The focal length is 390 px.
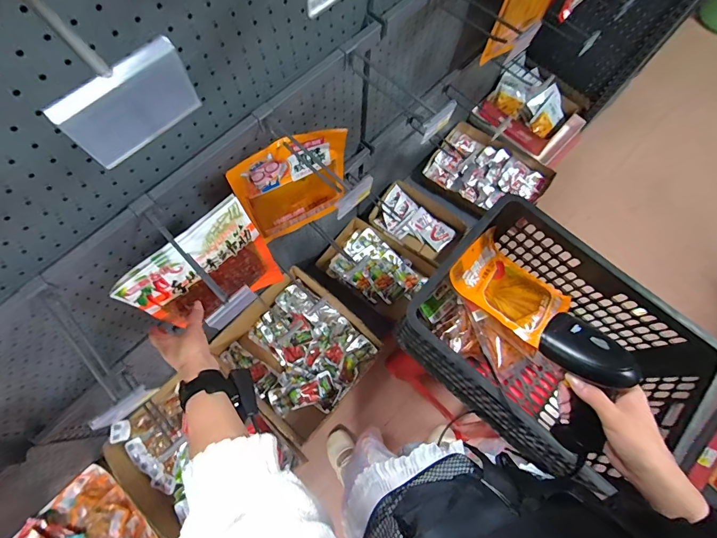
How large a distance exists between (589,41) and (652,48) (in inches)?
13.20

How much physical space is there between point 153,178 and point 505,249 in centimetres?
72.7

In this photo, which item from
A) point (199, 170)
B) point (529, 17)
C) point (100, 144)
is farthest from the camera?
point (529, 17)

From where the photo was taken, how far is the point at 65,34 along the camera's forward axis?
33.1 centimetres

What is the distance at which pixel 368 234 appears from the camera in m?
1.270

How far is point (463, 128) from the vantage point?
145.1 centimetres

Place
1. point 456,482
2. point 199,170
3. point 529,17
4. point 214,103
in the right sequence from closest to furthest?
point 456,482, point 214,103, point 199,170, point 529,17

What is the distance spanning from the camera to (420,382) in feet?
3.812

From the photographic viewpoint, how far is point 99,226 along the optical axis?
0.501 meters

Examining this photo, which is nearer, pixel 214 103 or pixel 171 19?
pixel 171 19

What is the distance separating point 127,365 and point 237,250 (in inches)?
14.70

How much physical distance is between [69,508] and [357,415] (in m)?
0.796

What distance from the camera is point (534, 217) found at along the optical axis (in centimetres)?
74.6

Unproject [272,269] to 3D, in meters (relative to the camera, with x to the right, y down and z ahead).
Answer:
(-0.163, 0.002, 0.735)

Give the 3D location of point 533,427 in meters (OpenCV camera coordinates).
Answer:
(0.285, 0.258, 0.631)

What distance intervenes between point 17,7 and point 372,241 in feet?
3.359

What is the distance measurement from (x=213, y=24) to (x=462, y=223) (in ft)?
3.248

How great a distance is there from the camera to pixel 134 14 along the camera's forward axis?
1.180 feet

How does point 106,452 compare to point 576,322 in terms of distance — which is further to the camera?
point 106,452

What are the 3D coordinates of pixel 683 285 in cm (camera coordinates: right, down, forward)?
(137.1, 6.9, 163.1)

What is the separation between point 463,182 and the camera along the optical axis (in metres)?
1.359

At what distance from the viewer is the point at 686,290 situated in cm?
163.1

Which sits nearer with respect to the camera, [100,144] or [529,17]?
[100,144]
